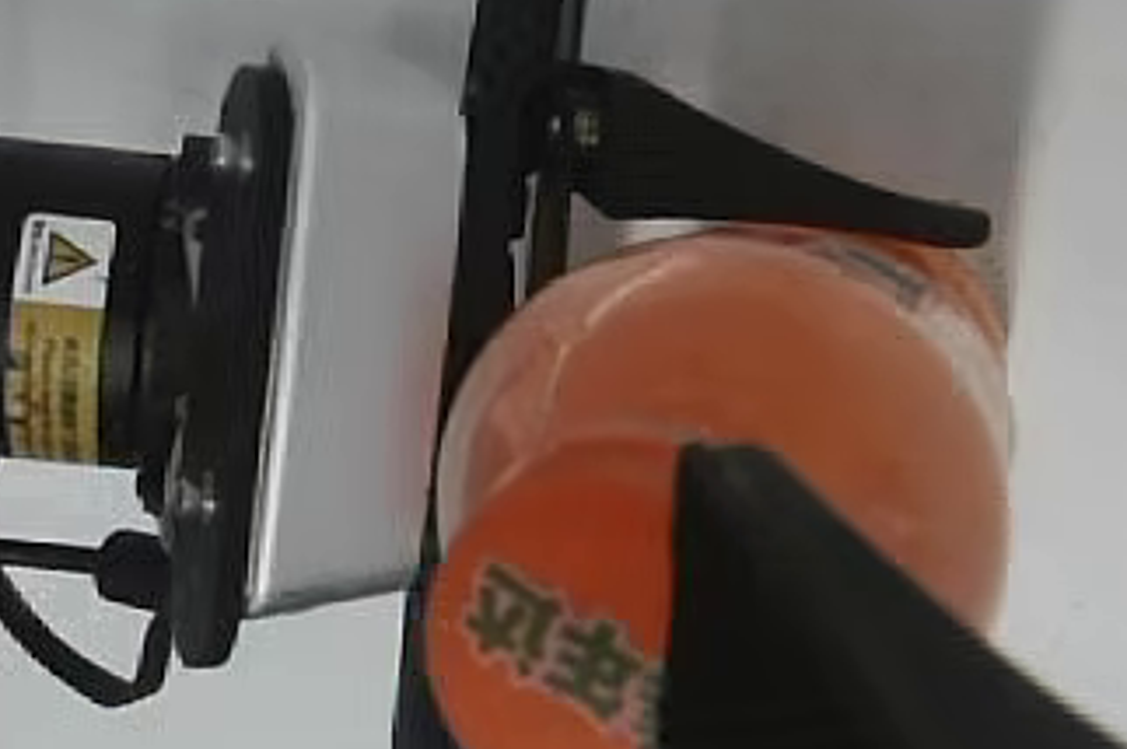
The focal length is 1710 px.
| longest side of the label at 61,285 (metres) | 0.041 |
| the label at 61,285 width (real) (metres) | 0.015 |
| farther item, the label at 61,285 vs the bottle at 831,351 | label |
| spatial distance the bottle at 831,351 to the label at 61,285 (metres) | 0.132 |
